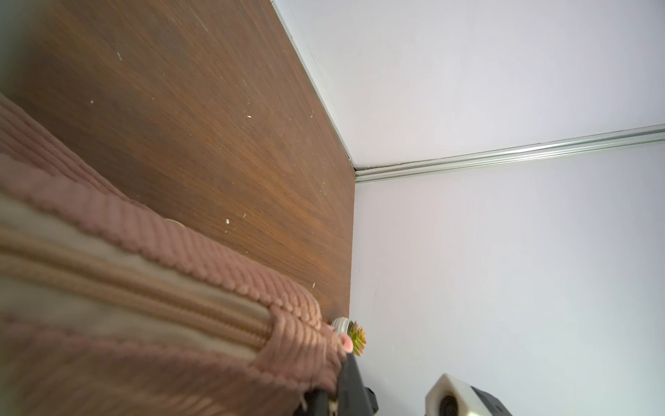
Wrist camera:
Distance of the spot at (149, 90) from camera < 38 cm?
Yes
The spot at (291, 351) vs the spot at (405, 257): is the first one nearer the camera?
Yes
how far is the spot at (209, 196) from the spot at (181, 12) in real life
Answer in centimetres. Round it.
16 cm
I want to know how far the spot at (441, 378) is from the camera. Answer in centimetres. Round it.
18 cm
